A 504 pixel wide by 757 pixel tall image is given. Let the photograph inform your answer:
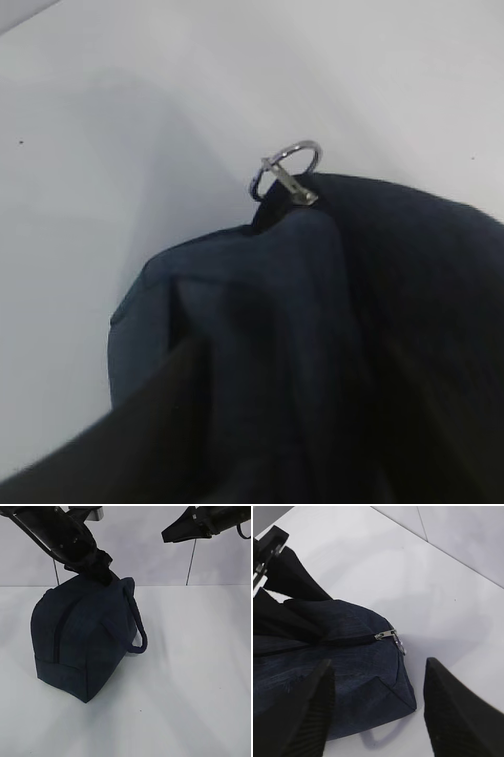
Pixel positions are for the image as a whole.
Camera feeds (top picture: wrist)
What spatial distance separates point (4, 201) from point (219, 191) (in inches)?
3.99

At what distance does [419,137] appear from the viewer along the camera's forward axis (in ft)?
0.967

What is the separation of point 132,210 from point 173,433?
191 millimetres

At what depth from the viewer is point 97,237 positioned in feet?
0.845

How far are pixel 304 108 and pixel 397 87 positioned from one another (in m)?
0.061

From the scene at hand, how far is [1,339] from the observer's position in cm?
24.4

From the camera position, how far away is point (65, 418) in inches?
9.52

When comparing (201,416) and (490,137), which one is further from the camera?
(490,137)

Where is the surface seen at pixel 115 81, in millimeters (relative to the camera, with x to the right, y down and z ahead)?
(-71, -89, 274)

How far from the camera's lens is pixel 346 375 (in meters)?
0.103

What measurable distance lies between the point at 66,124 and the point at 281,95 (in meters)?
0.113

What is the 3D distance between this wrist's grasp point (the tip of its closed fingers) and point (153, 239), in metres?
0.155

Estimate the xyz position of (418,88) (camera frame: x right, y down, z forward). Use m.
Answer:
(0.099, -0.098, 0.302)

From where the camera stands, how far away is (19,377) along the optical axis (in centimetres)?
24.2

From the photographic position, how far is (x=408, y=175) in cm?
28.9

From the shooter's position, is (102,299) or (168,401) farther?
(102,299)

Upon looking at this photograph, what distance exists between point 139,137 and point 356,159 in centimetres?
11.8

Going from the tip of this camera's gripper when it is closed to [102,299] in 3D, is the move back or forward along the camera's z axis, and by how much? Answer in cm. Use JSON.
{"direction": "forward", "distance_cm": 13.1}

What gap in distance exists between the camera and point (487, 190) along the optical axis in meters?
0.296

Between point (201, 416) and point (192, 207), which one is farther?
point (192, 207)

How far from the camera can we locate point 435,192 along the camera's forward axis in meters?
0.290

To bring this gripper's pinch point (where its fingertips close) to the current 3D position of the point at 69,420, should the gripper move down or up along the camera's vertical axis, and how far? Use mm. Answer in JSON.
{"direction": "down", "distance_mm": 48}

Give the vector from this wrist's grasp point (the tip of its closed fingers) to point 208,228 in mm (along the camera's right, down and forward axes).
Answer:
(-32, -40, 144)

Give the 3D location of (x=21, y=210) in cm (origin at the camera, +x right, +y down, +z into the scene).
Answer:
(-11.0, -2.0, 25.6)

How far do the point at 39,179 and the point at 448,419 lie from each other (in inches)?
9.14
